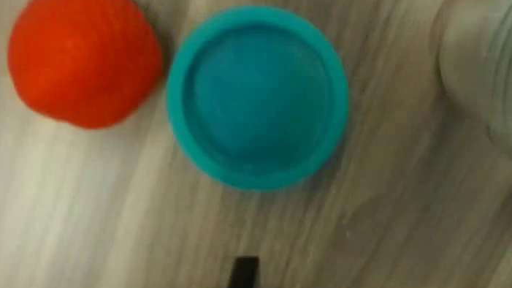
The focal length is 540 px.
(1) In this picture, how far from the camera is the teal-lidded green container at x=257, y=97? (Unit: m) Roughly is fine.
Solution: 0.15m from the camera.
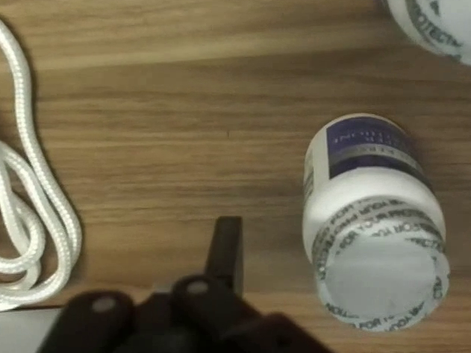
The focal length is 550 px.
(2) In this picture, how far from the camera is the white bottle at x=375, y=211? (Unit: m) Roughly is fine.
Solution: 0.15m from the camera.
